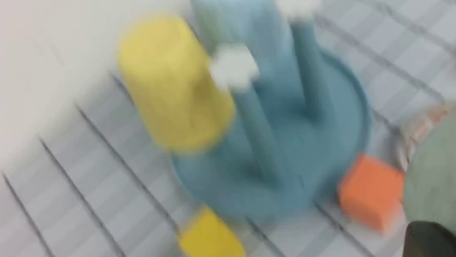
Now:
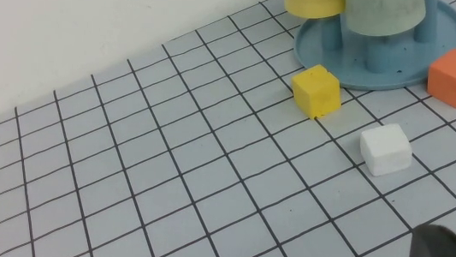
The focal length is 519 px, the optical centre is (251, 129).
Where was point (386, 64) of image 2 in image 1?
[286, 174]
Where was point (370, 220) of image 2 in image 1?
out of view
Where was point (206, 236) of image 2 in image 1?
out of view
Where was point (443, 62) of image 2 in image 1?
[353, 181]
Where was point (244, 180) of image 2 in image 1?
out of view
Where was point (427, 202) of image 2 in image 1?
out of view
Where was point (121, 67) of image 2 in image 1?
out of view
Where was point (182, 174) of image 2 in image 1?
out of view
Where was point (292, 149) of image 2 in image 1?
out of view
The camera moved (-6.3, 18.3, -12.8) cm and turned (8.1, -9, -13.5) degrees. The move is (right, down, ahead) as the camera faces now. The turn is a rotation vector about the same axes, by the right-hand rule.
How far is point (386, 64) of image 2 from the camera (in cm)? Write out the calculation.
In image 1: (286, 174)
Lens distortion: small
Corrected for the turn = (286, 174) rotated by (-8.1, 9, 13.5) degrees = (350, 268)
Shift in y = 268 - 64 = 204 px
Pixels from centre = 268 - 129 = 139 px
Depth = (focal length * move down - pixels from centre * move ahead) / shift = (519 * 18.3 - 139 * (-12.8)) / 204 = (9497.7 - (-1779.2)) / 204 = 11276.9 / 204 = 55.3 cm
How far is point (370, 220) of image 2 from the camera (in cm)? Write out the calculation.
In image 1: out of view, so can't triangulate
Depth ≈ 42.5 cm
